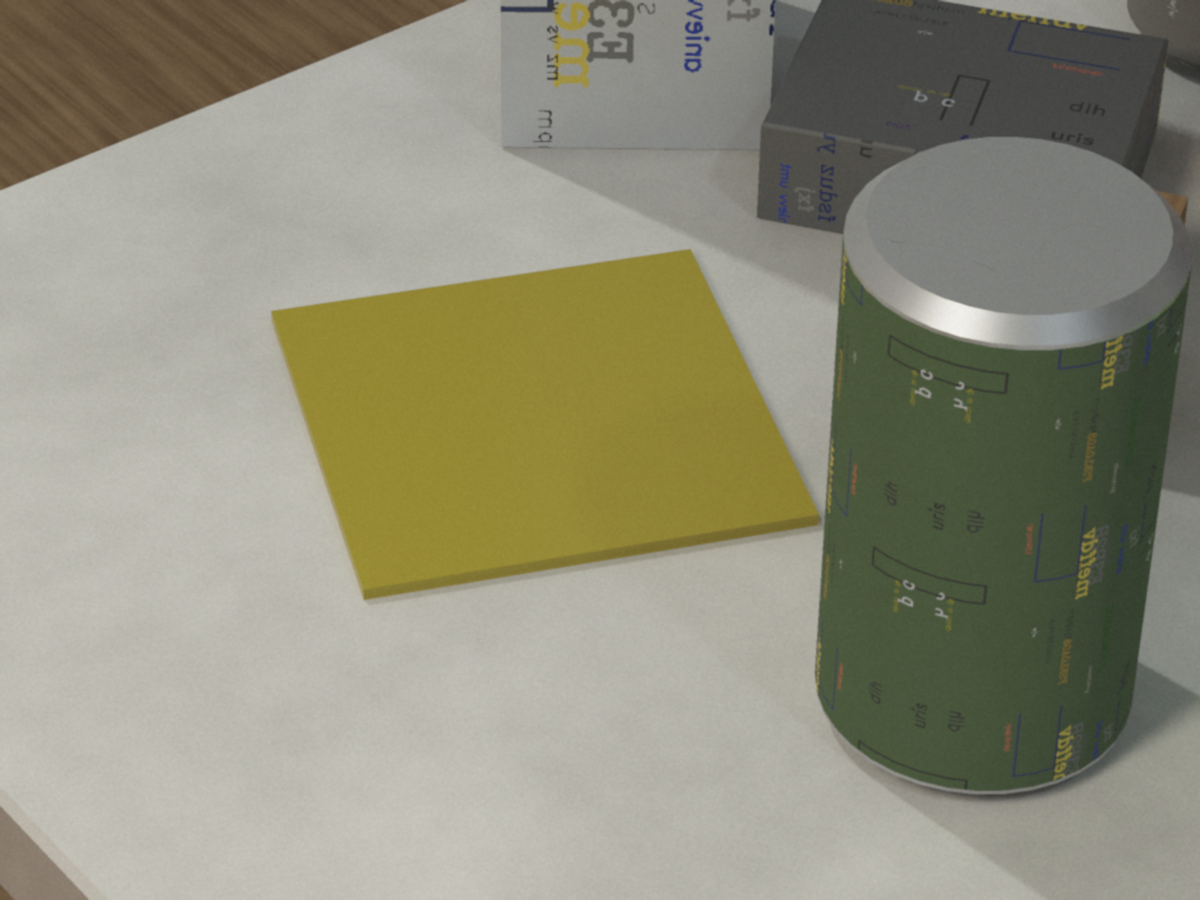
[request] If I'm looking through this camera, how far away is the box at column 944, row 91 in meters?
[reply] Around 0.922 meters.
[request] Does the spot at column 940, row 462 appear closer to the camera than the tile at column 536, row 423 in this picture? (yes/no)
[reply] Yes.
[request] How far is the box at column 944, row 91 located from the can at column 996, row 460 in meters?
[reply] Around 0.228 meters.
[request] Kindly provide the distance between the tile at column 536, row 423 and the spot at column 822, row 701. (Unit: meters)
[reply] Around 0.113 meters.
